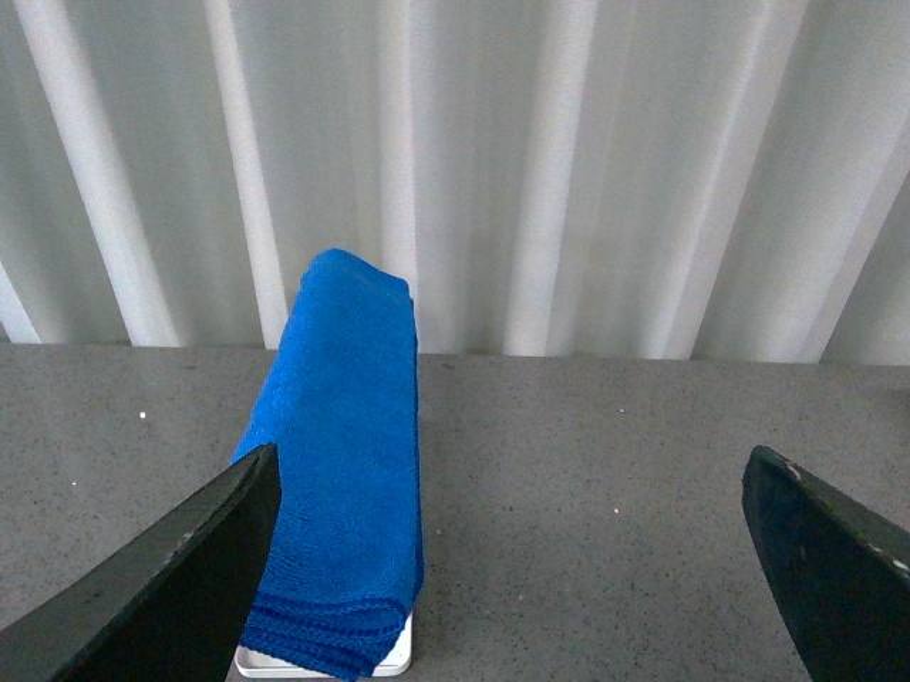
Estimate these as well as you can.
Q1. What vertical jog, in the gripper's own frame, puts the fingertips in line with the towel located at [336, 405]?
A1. Down by 12.7 cm

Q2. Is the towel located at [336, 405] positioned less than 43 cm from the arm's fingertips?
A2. Yes

